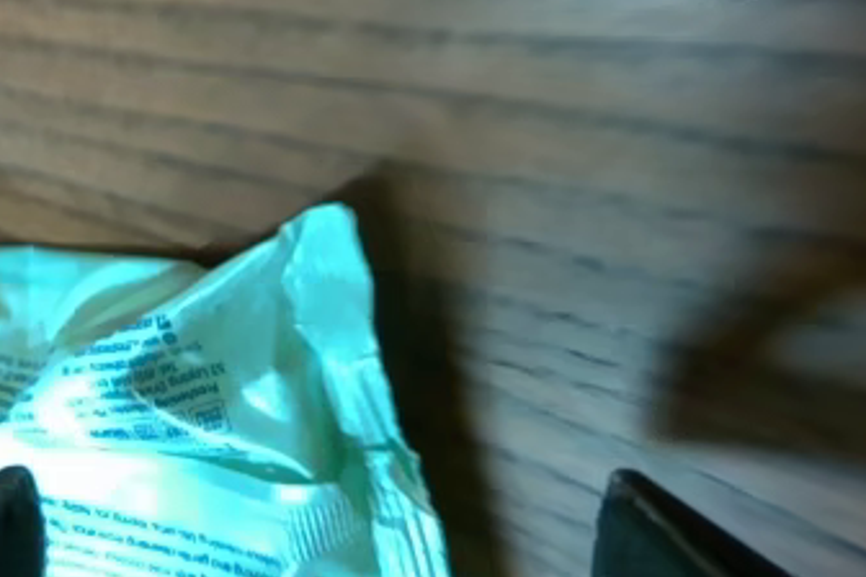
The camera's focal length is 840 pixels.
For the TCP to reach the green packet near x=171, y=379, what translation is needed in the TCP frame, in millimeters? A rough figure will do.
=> 19 millimetres left; 4 millimetres up; 20 millimetres forward.
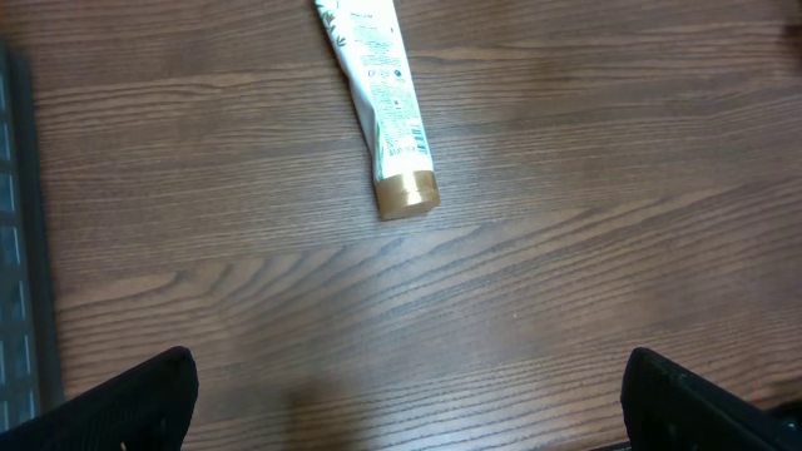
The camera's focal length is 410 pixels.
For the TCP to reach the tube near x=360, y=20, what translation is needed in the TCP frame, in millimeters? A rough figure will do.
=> 35 millimetres left; 78 millimetres up; 300 millimetres forward.
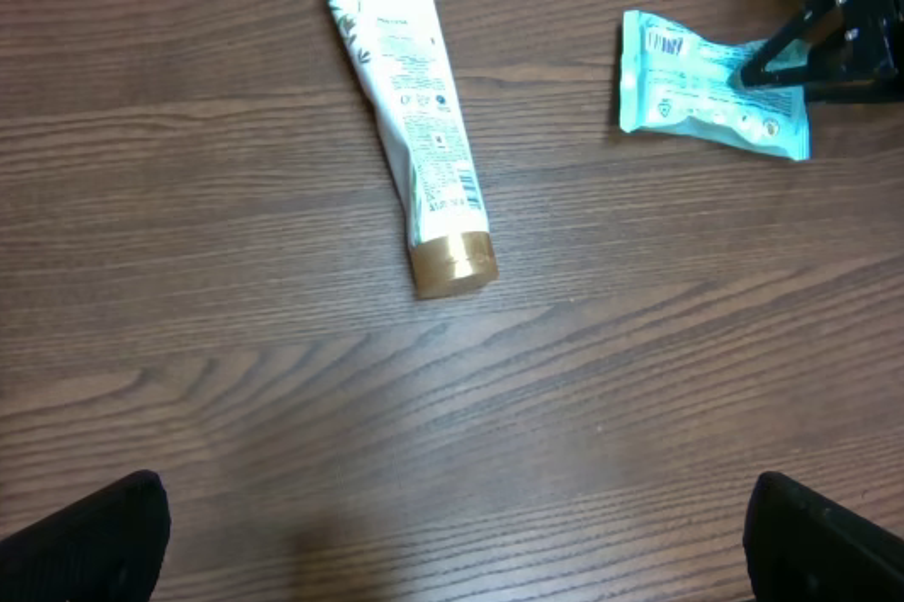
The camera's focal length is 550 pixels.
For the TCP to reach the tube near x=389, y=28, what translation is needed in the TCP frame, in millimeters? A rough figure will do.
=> 35 millimetres left; 78 millimetres up; 301 millimetres forward.
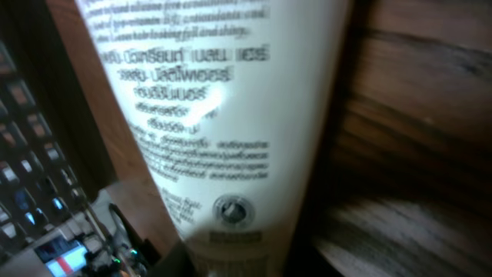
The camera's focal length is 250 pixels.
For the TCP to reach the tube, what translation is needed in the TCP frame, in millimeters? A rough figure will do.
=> 4 millimetres left; 64 millimetres up; 24 millimetres back.
